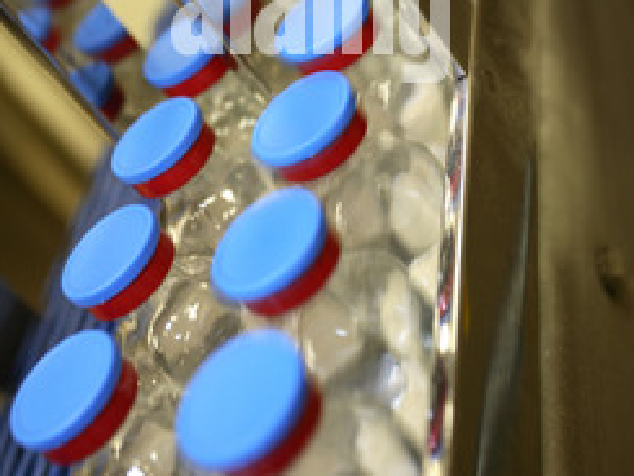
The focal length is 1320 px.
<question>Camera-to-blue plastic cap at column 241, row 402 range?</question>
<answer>~31.2 cm.</answer>
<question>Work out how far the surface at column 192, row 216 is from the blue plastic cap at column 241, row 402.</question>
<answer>~11.5 cm.</answer>
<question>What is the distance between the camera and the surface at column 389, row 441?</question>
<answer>~32.3 cm.</answer>
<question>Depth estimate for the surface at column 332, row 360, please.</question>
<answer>~34.6 cm.</answer>
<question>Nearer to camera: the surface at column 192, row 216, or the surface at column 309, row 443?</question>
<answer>The surface at column 309, row 443.</answer>
